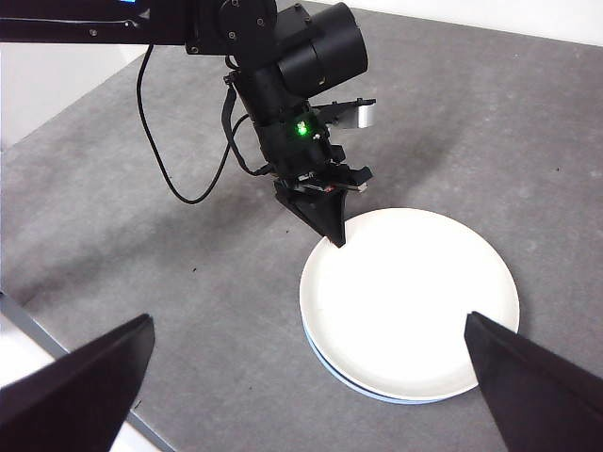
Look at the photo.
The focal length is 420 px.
L/R offset from the jaws to the white plate at pixel [388, 298]: Right by 83 millimetres
TCP advance needed to reach the white plate at pixel [388, 298]: 280 millimetres
